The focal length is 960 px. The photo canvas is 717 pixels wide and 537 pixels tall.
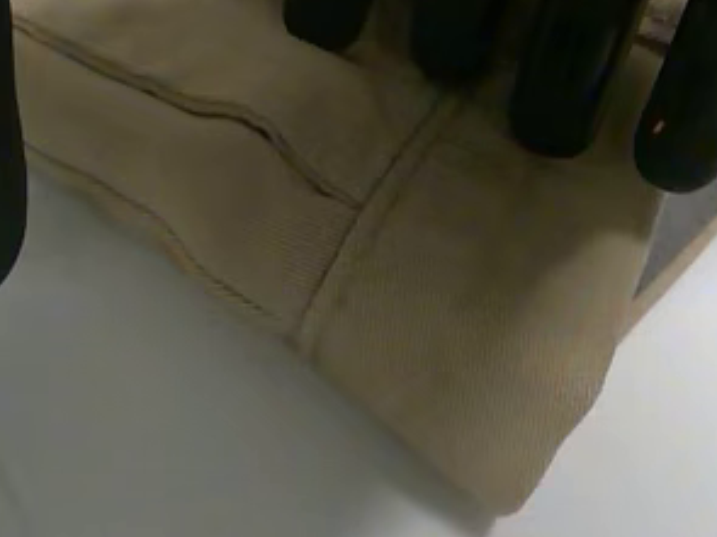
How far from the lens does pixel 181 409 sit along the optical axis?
0.24 m

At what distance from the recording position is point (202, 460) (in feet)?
0.79

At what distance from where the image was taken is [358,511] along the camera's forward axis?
0.25 meters

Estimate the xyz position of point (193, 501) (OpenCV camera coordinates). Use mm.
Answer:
(-40, 57, 235)

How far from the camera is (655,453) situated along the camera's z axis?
309mm

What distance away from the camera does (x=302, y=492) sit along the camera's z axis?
24.9cm

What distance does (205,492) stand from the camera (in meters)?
0.24

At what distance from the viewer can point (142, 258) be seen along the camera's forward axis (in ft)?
0.85

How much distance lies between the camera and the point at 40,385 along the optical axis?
231mm

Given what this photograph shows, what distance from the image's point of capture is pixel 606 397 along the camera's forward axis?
0.31 metres

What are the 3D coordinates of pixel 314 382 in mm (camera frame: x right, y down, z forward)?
(-12, 31, 265)

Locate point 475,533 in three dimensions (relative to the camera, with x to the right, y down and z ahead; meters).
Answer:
(0.032, 0.073, 0.266)
